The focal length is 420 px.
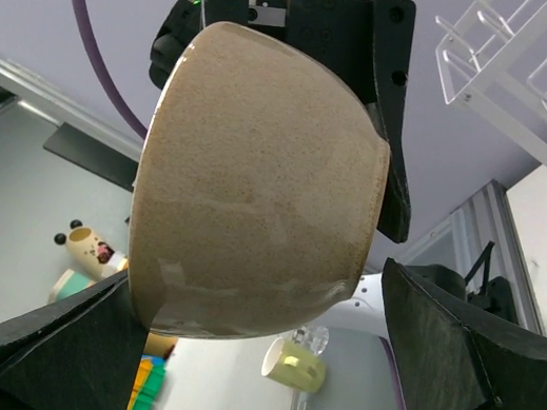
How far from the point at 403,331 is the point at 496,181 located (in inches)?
24.99

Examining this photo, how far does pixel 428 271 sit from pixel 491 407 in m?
0.406

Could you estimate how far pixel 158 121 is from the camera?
4.18 inches

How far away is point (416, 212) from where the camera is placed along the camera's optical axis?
2.428ft

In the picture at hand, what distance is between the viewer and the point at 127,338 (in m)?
0.119

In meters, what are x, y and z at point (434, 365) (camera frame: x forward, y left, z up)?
(0.093, -0.037, -0.037)

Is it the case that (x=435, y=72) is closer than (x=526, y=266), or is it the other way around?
(x=526, y=266)

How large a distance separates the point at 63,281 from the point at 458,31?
2.408 m

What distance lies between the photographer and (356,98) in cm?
13.8

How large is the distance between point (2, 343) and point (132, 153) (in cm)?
71.8

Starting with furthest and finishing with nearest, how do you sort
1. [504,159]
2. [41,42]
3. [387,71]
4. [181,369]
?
[181,369] > [41,42] > [504,159] > [387,71]

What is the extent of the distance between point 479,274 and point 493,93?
255mm

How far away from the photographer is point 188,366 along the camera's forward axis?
2178 mm

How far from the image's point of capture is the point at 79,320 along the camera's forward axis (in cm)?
9.3

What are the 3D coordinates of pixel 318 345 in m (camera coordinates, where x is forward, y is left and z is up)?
(0.912, -0.101, -0.313)

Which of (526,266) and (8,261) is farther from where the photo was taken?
(8,261)

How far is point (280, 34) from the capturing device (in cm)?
21.1

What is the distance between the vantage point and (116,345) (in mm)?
111

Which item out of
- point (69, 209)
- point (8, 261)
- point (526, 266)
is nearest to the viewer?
point (526, 266)

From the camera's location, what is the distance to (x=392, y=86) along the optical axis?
0.190m

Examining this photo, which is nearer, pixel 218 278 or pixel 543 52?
pixel 218 278

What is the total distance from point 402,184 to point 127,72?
63.6cm

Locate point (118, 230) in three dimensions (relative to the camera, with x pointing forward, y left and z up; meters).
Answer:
(2.750, 1.022, -0.168)
